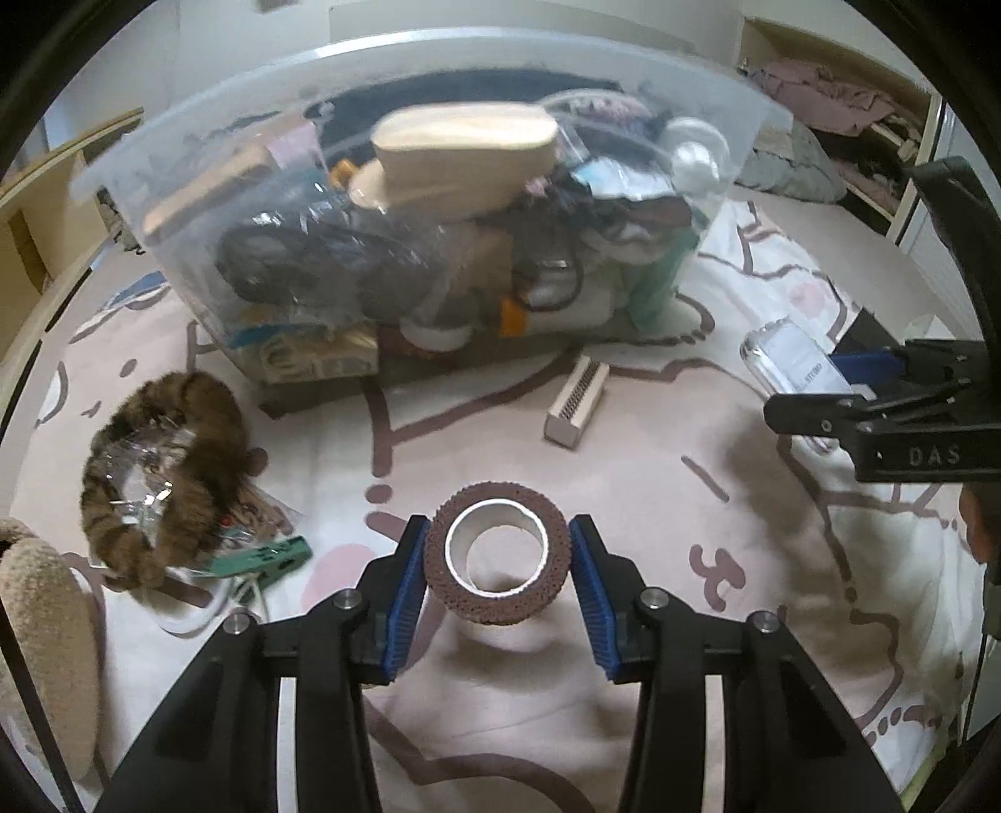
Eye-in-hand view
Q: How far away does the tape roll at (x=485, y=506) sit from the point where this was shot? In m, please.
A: About 0.111 m.
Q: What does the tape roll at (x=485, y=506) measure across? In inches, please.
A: About 1.6 in.
